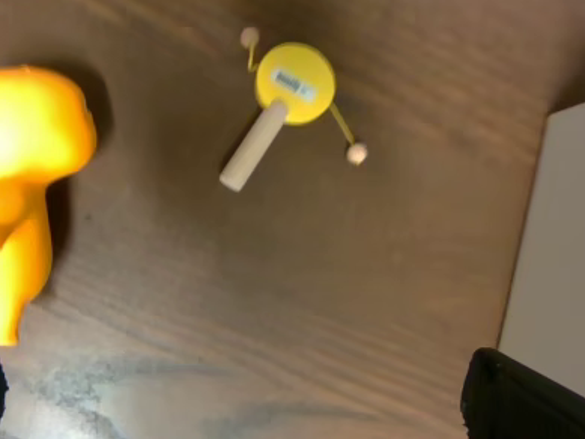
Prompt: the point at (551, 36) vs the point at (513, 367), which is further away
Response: point at (551, 36)

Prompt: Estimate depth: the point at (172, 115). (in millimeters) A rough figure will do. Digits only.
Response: 290

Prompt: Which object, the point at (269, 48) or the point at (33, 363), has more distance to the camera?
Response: point at (269, 48)

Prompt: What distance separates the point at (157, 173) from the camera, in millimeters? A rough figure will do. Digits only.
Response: 286

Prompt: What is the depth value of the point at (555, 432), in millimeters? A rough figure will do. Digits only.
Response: 75

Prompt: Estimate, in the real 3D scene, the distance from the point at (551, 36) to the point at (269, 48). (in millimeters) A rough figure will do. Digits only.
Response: 201

